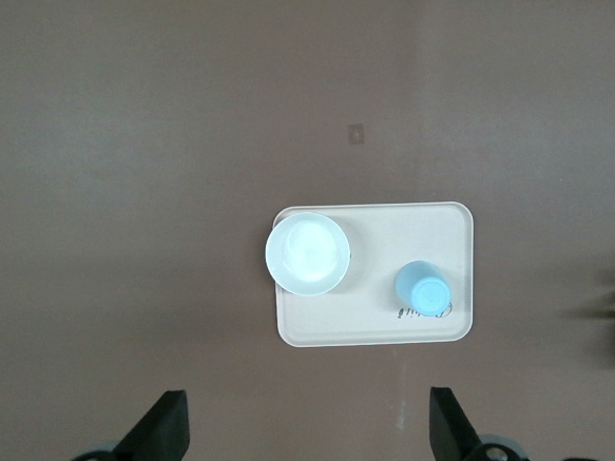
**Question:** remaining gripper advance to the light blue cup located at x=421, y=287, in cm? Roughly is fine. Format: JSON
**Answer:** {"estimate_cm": 39}

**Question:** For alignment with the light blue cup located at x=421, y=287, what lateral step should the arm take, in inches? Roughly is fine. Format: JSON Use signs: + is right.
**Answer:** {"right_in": 5}

